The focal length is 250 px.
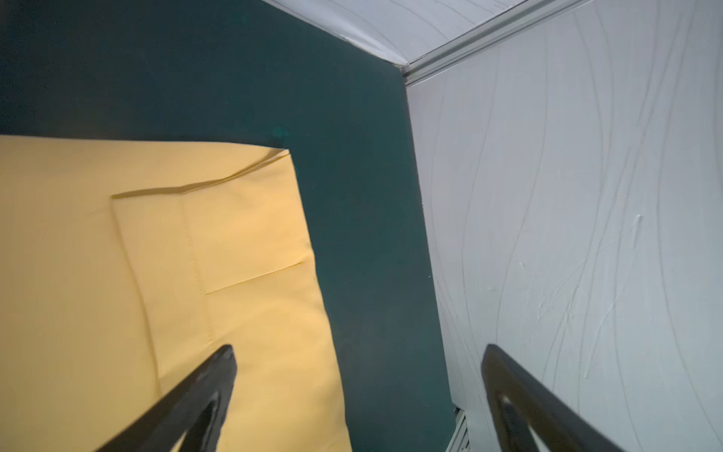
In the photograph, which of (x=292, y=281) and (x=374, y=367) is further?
(x=374, y=367)

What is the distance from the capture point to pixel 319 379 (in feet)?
0.957

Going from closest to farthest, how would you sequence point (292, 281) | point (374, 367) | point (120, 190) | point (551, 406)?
point (551, 406), point (120, 190), point (292, 281), point (374, 367)

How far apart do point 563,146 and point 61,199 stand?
56.3cm

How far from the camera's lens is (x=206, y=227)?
21.7 centimetres

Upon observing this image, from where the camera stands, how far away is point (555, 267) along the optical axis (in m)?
0.424

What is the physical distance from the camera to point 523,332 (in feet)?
1.548

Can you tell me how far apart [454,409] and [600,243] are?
42.2 cm

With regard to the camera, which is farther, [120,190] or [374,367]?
[374,367]

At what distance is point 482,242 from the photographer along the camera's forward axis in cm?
48.9

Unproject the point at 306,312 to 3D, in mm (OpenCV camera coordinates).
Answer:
(-59, 96, 284)

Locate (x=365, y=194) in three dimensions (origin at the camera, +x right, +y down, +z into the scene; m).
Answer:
(0.010, -0.036, 0.378)

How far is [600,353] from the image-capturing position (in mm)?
405

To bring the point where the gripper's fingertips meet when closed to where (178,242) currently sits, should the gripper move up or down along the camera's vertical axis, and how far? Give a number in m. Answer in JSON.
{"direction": "up", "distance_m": 0.035}

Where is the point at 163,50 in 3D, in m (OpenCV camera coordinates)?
(-0.159, -0.129, 0.205)

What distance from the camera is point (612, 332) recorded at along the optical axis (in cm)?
39.1

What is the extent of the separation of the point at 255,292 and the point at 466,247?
0.413 metres

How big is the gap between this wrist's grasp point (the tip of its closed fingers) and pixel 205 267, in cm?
17.8

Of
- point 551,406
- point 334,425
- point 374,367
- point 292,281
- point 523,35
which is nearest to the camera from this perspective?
point 551,406

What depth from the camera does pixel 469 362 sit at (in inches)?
21.51

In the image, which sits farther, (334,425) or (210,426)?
(334,425)

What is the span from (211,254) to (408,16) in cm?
38.1

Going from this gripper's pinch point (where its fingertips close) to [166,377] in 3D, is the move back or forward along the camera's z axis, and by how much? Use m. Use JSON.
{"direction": "forward", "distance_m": 0.096}

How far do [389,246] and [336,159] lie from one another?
0.160 metres

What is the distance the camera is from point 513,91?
0.420 meters

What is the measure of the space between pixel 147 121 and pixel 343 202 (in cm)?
21.2

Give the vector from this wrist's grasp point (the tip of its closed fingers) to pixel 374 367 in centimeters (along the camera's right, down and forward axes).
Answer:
(2.3, 14.6, 27.0)
